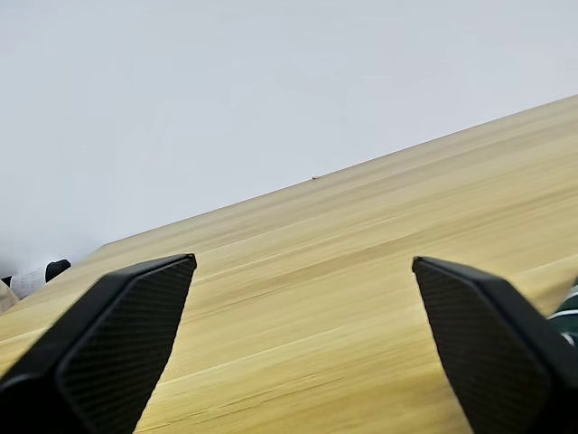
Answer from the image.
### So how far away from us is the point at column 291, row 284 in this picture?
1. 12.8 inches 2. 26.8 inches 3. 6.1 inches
1

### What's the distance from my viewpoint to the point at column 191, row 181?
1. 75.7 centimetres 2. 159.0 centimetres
1

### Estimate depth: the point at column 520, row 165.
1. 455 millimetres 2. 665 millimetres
1

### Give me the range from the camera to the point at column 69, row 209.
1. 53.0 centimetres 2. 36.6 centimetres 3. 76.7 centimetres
3

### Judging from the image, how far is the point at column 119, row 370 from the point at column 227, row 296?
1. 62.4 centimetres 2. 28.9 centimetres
2

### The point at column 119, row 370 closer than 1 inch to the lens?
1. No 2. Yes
1

